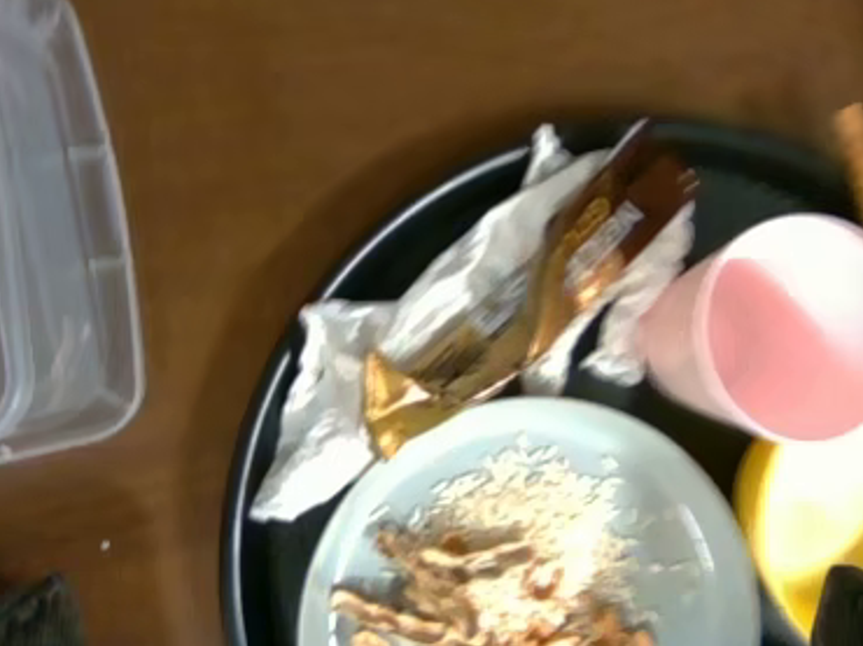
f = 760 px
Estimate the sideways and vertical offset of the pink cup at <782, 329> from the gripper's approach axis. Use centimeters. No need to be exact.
13 centimeters to the right, 5 centimeters down
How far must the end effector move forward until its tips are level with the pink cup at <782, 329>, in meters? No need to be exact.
about 0.20 meters
